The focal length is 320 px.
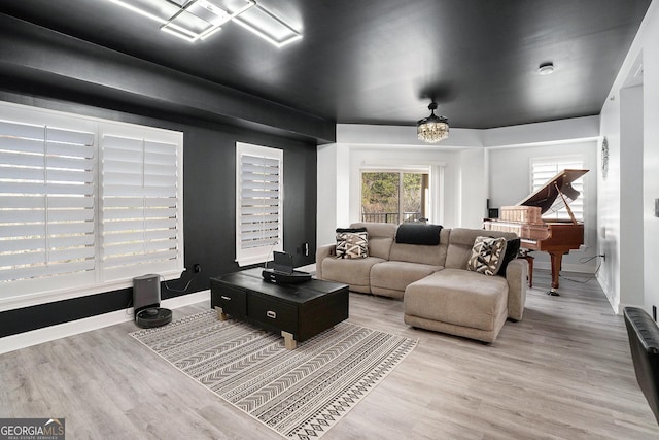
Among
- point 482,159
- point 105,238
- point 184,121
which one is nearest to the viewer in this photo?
point 105,238

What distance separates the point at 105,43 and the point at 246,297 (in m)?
2.57

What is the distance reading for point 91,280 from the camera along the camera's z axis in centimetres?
320

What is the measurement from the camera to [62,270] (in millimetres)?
3002

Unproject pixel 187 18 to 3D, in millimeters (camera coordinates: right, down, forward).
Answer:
(-1082, -1542, 2467)

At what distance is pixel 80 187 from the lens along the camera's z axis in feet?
10.2

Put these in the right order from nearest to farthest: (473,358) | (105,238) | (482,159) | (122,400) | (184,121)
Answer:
(122,400) < (473,358) < (105,238) < (184,121) < (482,159)

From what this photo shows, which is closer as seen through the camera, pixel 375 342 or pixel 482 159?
pixel 375 342

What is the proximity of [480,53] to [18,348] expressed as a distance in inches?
191

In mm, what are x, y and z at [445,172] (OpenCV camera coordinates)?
(2416, -988, 6734)

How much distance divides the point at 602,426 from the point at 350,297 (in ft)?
9.22

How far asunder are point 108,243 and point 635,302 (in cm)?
563

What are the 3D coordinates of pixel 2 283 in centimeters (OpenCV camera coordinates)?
(-272, 53, 269)

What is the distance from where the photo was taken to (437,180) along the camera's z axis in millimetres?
6809

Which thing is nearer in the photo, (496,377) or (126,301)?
(496,377)

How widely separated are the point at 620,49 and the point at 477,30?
1.53m

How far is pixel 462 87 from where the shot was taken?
12.9ft

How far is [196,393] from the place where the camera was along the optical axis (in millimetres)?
2133

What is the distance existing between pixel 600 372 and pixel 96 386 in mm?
3605

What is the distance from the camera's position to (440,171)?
6.78 m

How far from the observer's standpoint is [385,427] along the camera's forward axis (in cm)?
181

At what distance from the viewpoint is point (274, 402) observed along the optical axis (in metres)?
2.03

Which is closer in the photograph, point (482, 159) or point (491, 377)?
point (491, 377)
